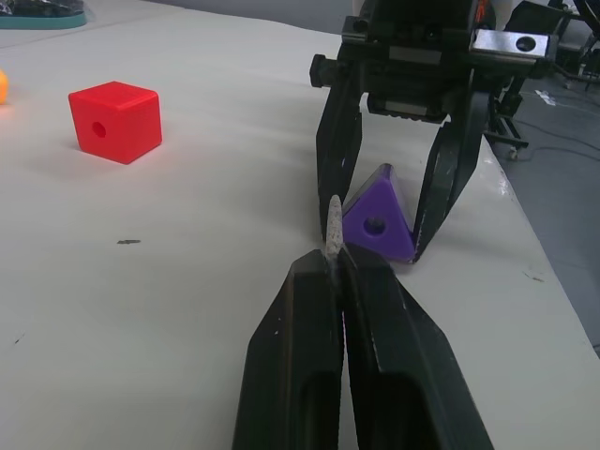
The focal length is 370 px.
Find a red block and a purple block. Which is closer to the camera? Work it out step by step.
Red block: pixel (115, 114), depth ≈ 16.6 cm
Purple block: pixel (376, 225), depth ≈ 14.0 cm
Compare the depths: 14.0 < 16.6
Answer: purple block
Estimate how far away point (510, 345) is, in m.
0.120
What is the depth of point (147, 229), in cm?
14.4
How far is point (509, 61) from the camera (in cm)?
13.8
